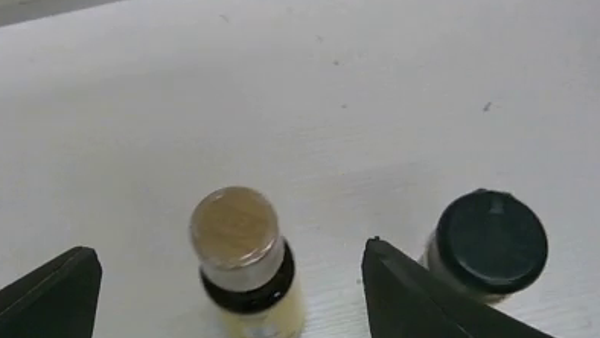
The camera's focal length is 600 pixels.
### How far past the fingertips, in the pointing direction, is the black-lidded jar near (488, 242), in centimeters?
4.4

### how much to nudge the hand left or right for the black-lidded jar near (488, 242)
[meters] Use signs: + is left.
-0.095

